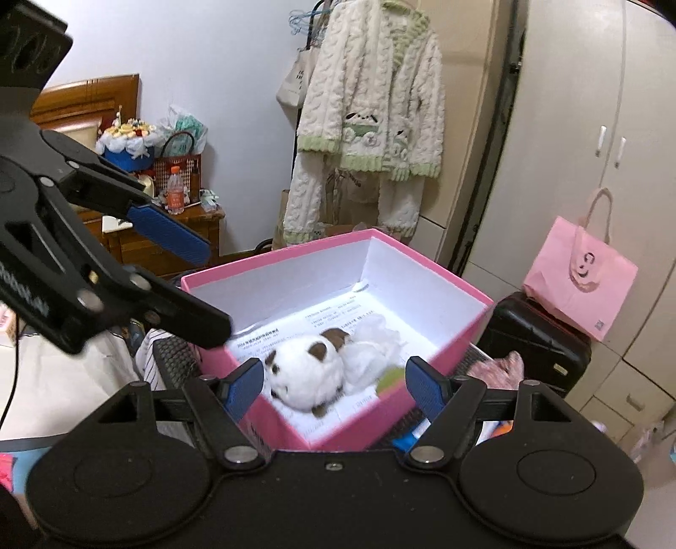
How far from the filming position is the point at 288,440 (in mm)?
185

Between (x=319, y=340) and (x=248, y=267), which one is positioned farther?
(x=248, y=267)

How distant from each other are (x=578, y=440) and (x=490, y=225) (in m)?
1.093

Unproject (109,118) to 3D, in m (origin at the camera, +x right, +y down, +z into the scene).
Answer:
(-0.862, -0.675, 0.845)

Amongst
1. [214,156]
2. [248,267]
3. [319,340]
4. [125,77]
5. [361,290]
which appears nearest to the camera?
[319,340]

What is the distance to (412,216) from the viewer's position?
4.227 feet

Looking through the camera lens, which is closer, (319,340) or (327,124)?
(319,340)

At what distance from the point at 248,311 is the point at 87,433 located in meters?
0.317

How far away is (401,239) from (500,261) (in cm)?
49.3

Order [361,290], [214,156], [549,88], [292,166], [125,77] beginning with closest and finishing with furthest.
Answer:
[361,290] → [549,88] → [125,77] → [214,156] → [292,166]

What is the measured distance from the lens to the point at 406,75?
87.3 cm

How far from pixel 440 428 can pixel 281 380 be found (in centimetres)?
22.9

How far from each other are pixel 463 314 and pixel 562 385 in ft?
2.123

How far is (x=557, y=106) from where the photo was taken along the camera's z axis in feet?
2.177

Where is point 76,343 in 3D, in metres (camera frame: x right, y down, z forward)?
(-0.071, 0.014, 0.065)

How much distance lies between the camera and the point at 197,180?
3.546ft

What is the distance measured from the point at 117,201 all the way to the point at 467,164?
1224 mm

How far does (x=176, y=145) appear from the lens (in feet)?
3.465

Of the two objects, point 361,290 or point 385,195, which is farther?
point 385,195

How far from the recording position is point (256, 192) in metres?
1.523

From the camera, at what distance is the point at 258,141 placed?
1376mm

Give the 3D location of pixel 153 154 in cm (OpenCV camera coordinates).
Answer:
(-69.4, -53.7, 99.0)

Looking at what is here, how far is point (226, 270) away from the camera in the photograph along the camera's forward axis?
31.3 cm
